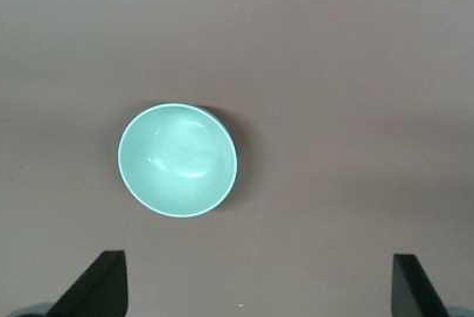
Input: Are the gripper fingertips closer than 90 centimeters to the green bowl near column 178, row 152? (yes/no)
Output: yes
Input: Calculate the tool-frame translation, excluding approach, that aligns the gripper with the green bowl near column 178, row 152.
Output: left by 12.7 centimeters / down by 5.1 centimeters
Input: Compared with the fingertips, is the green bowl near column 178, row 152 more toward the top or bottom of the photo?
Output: top
